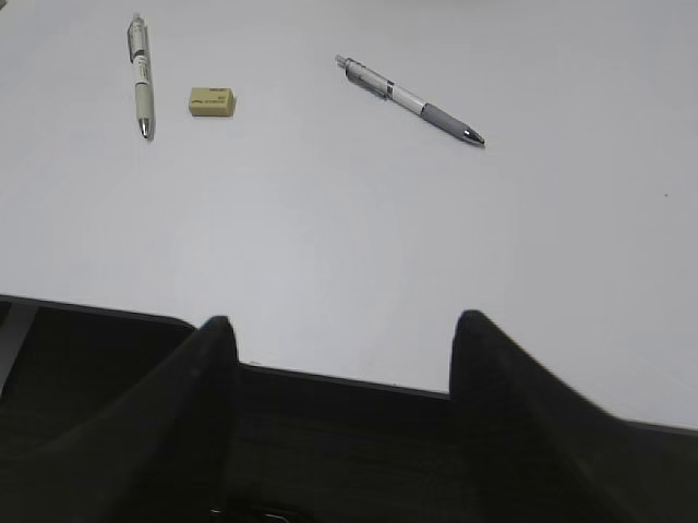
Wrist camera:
**Question:** Suppose the photo fades out column by column, beginning on the right. Is the eraser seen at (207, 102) gone before the middle of the picture?
**Answer:** no

**Question:** Does the eraser lie within pixel columns 0 to width / 2?
**Answer:** yes

